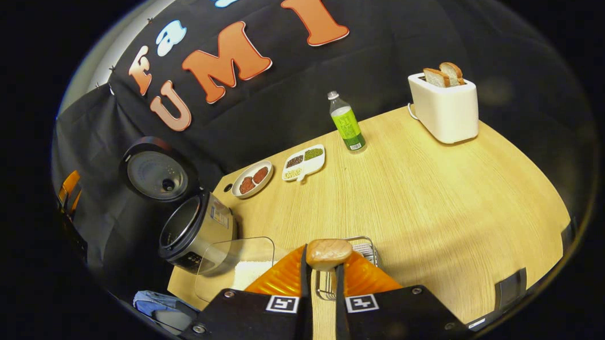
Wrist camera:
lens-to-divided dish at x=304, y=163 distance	0.618 metres.
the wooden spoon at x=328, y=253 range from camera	0.108 metres.
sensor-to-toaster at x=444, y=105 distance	0.264 metres.
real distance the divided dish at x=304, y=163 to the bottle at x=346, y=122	0.226 metres.
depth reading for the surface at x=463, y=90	0.219 metres.
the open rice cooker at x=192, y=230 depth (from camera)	0.336 metres.
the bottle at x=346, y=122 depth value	0.457 metres.
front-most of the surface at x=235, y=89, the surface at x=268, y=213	The surface at x=268, y=213.
